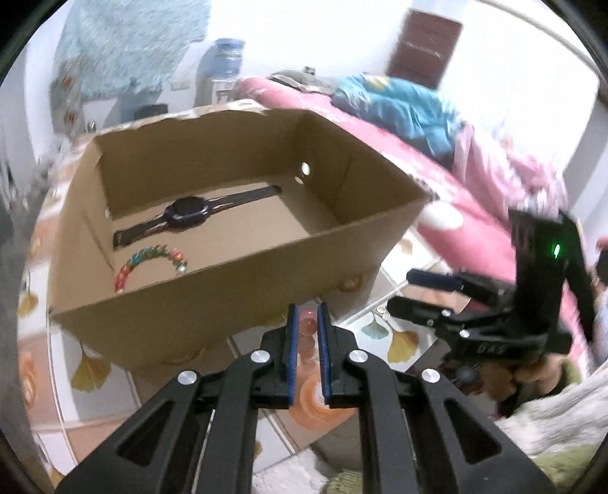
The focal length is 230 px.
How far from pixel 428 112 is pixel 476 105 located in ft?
6.570

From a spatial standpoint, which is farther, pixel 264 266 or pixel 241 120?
pixel 241 120

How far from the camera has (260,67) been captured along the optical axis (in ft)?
5.155

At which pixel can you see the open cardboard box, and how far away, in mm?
[213, 289], 110 mm

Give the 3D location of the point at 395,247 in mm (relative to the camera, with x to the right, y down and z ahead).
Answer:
(126, -11, 309)

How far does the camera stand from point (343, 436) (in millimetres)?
152

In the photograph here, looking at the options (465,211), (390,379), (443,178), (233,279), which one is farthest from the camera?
(443,178)

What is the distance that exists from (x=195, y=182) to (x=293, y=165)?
0.516 feet

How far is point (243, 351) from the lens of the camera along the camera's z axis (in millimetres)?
181

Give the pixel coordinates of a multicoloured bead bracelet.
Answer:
[152, 262]

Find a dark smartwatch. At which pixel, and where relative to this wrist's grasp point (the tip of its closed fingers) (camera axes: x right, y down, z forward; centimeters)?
(188, 214), offset (-13.2, -8.1, 11.0)

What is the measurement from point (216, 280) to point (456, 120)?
0.839 metres

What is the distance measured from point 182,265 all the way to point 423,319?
222 millimetres

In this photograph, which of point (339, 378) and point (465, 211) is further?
point (465, 211)

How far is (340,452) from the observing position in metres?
0.144

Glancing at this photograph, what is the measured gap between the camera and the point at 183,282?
9.2 cm

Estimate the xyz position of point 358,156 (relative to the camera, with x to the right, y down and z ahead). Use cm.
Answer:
(6.3, -11.8, 25.4)

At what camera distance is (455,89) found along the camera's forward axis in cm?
167.5

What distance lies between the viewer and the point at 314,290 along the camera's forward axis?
0.207 meters

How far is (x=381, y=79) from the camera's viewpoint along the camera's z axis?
710 mm
